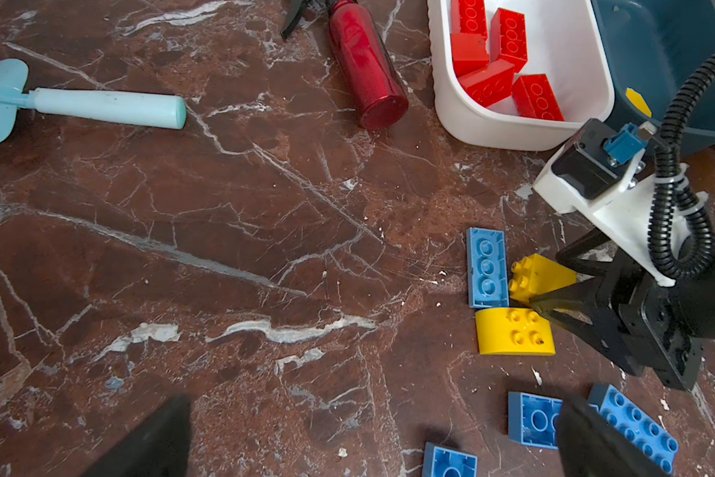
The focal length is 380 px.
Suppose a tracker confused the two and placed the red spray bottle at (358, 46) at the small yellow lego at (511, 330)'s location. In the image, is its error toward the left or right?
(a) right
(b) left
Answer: a
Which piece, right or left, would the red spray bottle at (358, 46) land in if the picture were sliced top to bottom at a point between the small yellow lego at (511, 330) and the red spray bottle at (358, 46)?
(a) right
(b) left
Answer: b
